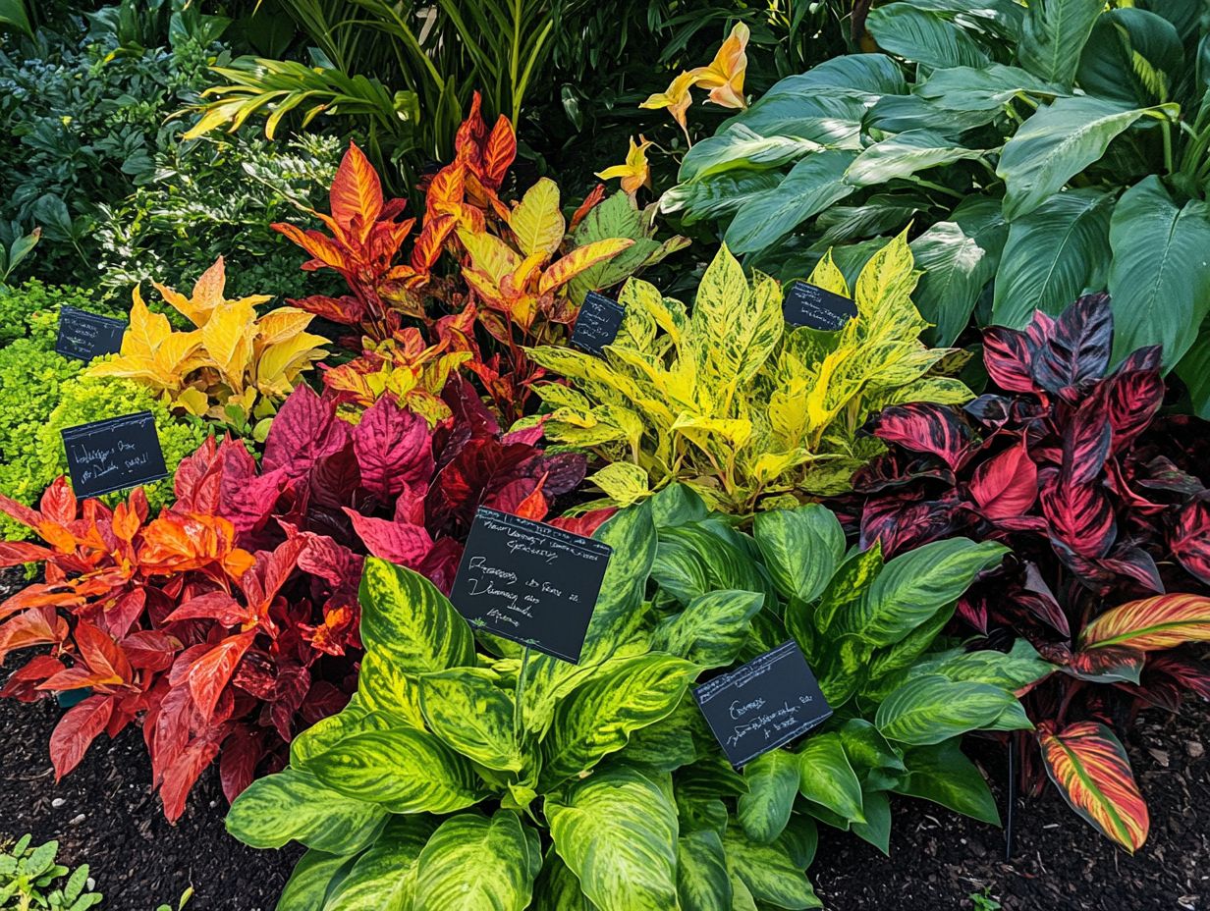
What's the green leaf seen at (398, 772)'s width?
~0.07 metres
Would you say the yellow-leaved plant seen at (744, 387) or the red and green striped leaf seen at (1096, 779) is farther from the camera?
The yellow-leaved plant
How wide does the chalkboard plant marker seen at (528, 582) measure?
~0.12 metres
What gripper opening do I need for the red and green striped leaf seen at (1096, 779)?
~0.07 metres
